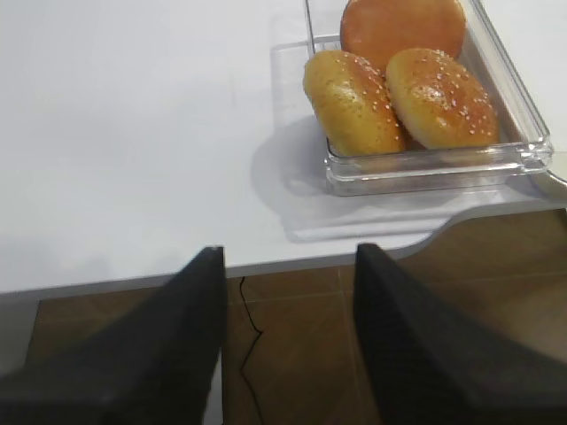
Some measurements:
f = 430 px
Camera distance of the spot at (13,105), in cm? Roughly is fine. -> 39cm
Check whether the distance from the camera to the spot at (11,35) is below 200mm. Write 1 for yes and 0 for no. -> 0
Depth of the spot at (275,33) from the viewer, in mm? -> 425mm
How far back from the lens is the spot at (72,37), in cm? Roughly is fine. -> 44cm
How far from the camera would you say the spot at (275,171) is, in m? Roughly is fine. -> 0.33m
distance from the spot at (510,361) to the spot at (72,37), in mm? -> 485mm
